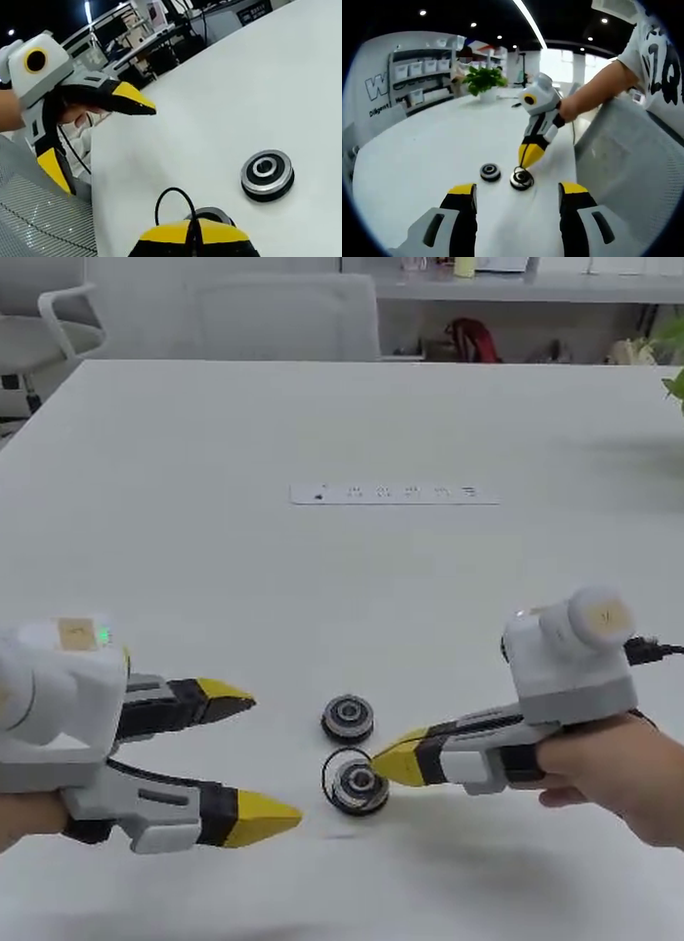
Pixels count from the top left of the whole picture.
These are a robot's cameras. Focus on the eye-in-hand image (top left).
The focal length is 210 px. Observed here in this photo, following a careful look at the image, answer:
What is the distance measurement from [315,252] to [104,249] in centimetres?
19.6

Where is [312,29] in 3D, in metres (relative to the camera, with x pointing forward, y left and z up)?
(0.343, -0.311, 0.220)

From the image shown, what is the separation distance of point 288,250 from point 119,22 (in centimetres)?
385.1

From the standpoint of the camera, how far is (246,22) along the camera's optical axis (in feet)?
6.07

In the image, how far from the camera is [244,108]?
25.5 cm

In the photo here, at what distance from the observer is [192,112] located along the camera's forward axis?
325 millimetres

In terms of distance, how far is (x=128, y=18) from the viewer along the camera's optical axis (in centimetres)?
465.0

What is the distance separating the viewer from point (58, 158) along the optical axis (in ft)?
0.54

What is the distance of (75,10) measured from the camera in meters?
4.05

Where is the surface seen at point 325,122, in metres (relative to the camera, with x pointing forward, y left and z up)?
(0.159, -0.149, 0.005)

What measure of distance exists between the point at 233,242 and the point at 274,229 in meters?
0.07

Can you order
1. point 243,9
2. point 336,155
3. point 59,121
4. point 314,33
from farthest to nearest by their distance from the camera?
1. point 243,9
2. point 314,33
3. point 59,121
4. point 336,155

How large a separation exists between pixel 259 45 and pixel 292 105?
0.28 metres

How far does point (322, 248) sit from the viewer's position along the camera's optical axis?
86 millimetres

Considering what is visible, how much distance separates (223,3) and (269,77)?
245.2 centimetres

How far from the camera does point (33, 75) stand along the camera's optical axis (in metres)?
0.19

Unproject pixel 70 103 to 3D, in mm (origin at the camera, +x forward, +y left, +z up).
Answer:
(241, 128, 31)

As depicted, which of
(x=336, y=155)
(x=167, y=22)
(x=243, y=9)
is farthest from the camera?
(x=243, y=9)

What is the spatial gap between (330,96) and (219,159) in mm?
148

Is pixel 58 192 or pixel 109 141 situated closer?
pixel 58 192

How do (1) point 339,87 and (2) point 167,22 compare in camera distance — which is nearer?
(1) point 339,87

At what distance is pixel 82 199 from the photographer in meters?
0.29

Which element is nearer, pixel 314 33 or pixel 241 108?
pixel 241 108
